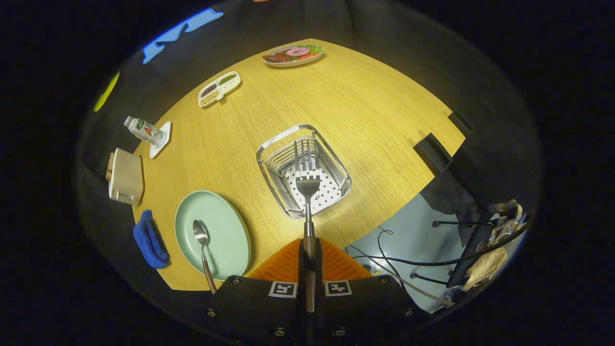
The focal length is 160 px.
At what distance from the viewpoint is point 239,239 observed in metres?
0.228

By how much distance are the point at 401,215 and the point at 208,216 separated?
3.740 ft

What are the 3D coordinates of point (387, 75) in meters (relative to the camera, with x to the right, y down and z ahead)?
(0.229, -0.359, 0.330)

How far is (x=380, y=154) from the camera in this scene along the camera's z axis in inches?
10.25

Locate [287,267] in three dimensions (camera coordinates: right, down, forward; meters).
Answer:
(-0.016, 0.068, 0.089)

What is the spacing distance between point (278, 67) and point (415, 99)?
431mm

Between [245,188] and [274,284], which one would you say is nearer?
[274,284]

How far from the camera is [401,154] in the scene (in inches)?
10.08

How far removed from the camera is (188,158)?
0.303 metres

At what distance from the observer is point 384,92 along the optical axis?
1.003 feet

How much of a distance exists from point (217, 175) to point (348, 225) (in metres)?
0.267

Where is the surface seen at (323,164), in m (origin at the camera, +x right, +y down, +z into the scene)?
(0.019, -0.028, 0.260)

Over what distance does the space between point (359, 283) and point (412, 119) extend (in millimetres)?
366

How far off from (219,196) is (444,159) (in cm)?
41.9

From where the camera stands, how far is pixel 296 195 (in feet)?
0.785

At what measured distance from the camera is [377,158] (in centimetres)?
25.8

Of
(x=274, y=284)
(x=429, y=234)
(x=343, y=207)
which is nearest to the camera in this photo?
(x=274, y=284)

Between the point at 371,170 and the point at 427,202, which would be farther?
the point at 427,202

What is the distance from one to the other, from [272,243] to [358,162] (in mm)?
213

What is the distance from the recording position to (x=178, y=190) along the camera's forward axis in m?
0.282

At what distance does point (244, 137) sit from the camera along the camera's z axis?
0.982ft

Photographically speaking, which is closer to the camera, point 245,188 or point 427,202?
point 245,188

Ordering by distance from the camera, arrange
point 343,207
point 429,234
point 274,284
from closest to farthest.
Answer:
point 274,284 → point 343,207 → point 429,234
